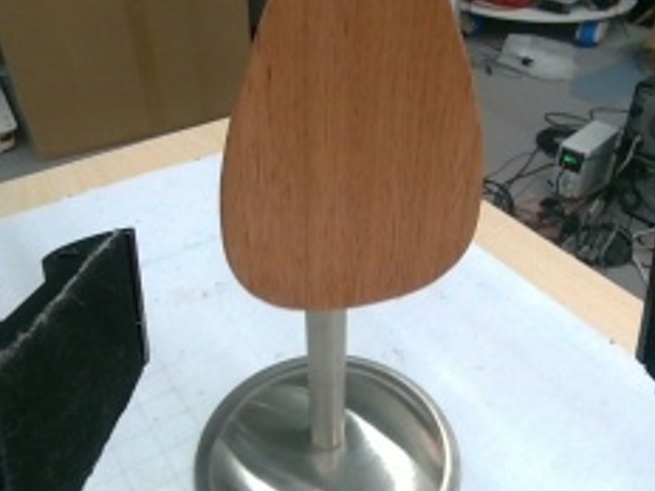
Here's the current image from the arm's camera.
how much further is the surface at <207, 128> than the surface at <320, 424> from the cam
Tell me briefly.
It's 38.7 centimeters farther away.
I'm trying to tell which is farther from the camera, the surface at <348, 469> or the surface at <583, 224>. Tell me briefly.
The surface at <583, 224> is more distant.
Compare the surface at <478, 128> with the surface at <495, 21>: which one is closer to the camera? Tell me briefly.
the surface at <478, 128>
